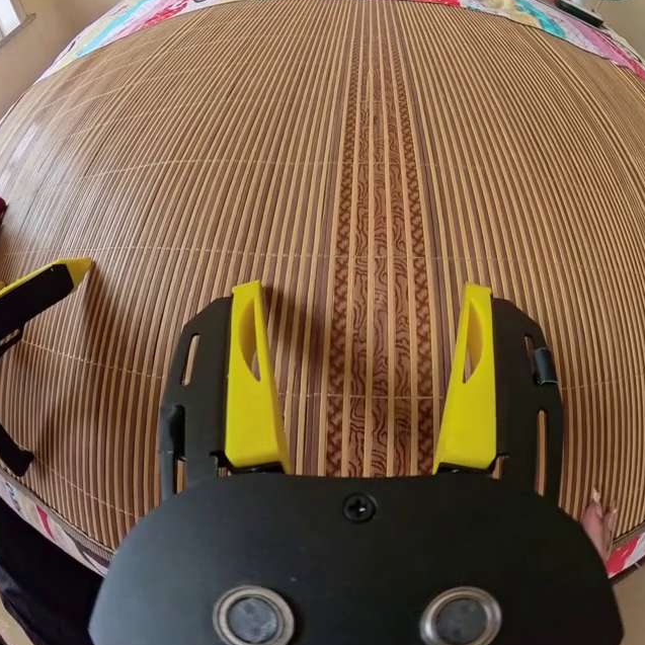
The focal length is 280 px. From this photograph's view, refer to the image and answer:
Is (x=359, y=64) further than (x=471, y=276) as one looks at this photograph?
Yes

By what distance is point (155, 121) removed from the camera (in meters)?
0.244

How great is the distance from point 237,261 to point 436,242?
14.0 cm

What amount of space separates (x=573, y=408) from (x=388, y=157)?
23.8 cm

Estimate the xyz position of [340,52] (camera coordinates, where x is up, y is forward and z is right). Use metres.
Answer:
(0.340, 0.254, 0.012)

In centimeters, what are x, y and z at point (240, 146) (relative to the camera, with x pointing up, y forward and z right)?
(15.4, 21.8, -7.8)

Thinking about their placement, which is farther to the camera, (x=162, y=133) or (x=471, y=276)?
(x=162, y=133)

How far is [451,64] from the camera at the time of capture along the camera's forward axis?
23.7 centimetres

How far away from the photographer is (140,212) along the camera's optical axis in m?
0.208

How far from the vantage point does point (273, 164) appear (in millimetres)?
210

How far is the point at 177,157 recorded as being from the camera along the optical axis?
0.221 meters

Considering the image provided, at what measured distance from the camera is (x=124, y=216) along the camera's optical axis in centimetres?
21.0

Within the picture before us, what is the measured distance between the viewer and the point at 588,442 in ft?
0.427

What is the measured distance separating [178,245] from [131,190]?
9.8 centimetres

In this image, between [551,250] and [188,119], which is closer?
[551,250]

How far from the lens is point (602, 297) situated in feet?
0.500

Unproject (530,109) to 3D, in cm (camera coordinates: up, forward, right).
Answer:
(24.5, 21.0, 23.9)

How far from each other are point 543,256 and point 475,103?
194 mm

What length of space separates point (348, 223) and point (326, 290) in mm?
52

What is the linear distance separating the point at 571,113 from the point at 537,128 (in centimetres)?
10.1

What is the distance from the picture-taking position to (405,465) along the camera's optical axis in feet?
0.482
